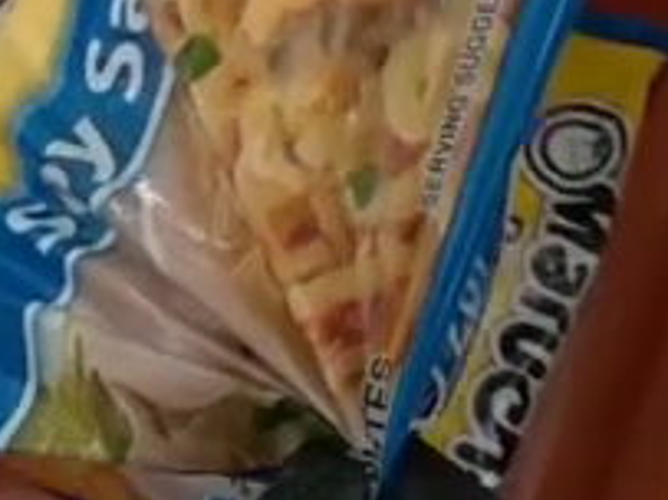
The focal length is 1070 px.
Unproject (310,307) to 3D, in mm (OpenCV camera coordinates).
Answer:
(-2, 6, 104)

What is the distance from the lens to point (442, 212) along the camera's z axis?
0.342ft

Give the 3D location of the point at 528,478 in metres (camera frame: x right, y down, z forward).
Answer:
(0.039, 0.046, 0.216)

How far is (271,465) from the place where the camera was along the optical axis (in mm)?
112

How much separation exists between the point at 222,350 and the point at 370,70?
0.032 meters

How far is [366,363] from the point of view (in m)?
0.101

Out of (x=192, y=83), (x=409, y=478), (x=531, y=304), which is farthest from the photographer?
(x=531, y=304)

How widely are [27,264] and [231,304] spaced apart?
0.084 ft

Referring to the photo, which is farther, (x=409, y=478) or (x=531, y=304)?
(x=531, y=304)

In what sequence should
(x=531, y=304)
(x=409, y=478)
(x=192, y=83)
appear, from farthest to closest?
(x=531, y=304)
(x=192, y=83)
(x=409, y=478)

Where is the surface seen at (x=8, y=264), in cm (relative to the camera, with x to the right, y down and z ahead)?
(-3.7, 0.2, 11.8)

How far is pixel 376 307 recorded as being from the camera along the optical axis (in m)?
0.103

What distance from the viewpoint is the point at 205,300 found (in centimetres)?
10.9

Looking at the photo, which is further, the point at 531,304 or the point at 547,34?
the point at 531,304

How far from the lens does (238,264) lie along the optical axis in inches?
4.25

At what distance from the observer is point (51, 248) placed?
11.6cm

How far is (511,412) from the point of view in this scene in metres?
0.186

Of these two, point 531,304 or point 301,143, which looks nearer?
point 301,143

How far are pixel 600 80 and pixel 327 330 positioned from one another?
4.88 inches

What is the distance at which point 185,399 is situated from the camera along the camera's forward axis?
0.112m

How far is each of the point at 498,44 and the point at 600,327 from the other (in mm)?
129

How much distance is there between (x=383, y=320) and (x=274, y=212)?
15 millimetres

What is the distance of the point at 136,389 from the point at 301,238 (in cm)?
2.5
